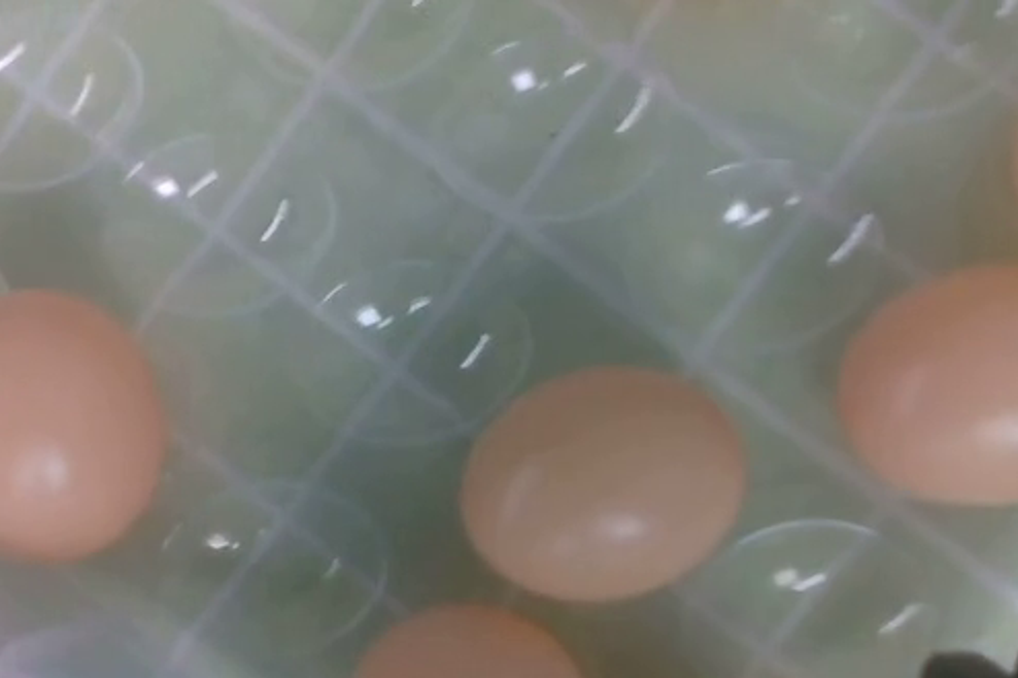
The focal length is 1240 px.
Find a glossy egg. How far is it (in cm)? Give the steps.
Location: (996, 386)
Edge pixels: (995, 266), (995, 503)
Apparent span = 503 - 266 = 237 px
Physical span: about 4.4 cm
Distance from the camera = focal length * physical span / apparent span = 1240 * 4.4 / 237 = 23.0 cm
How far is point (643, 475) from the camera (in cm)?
22.4
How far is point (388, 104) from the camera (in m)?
0.266
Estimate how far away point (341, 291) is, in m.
0.269
